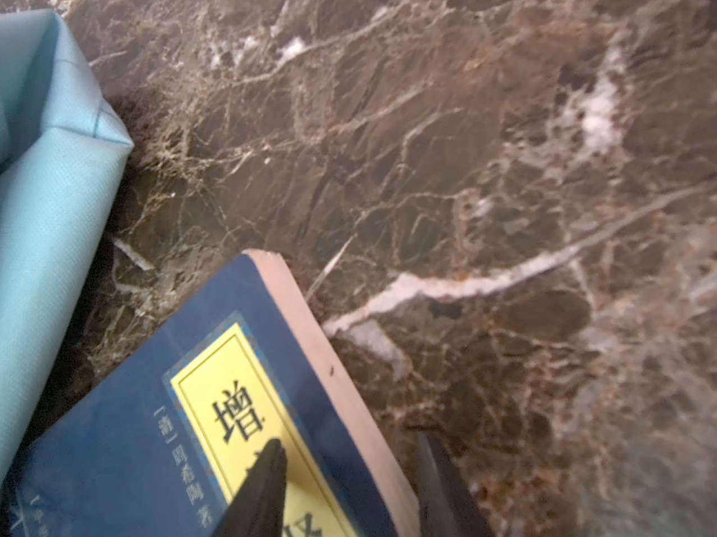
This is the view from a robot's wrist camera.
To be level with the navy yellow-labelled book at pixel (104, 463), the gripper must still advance 1.3cm.
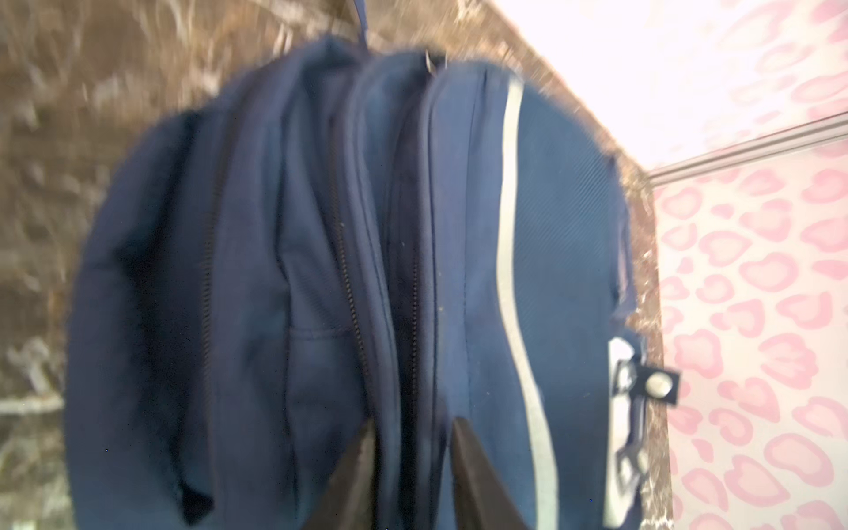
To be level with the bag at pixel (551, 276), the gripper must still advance 7.4cm.
